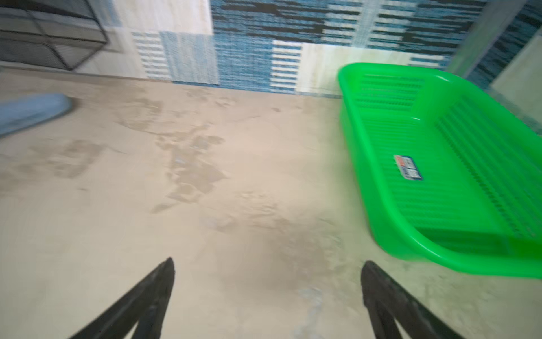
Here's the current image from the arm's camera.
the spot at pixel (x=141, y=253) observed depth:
10 in
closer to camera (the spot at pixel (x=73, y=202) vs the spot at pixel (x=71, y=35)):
the spot at pixel (x=73, y=202)
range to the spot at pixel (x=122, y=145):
14 in
